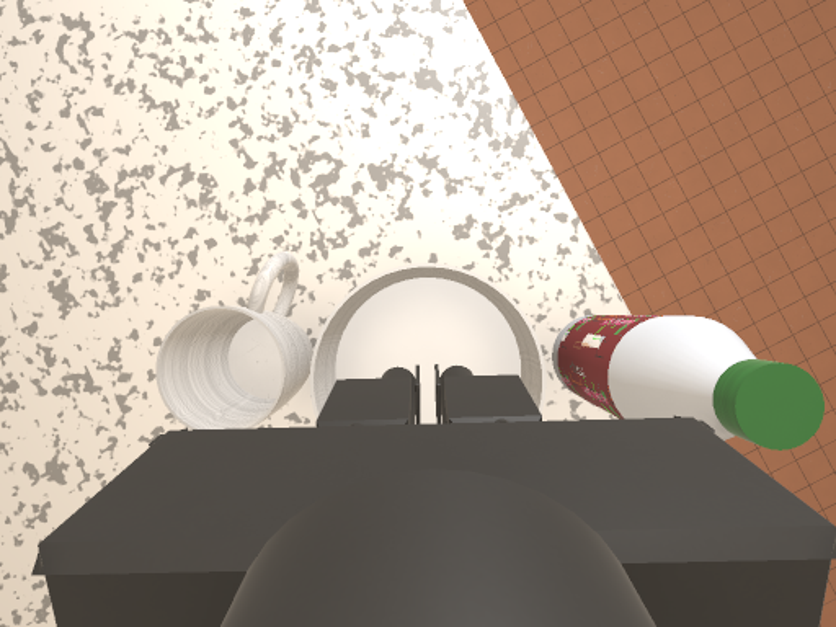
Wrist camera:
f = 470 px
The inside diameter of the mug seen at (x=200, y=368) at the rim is 7cm.
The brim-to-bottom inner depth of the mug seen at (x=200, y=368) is 8cm.
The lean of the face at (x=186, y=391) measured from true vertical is 1°.
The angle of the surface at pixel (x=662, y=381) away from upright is 26°.
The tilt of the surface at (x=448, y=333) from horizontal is 0°.
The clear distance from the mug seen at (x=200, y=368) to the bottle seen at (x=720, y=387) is 17cm.
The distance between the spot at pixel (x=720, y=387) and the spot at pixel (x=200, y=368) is 29cm.
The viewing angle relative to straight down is 2°.
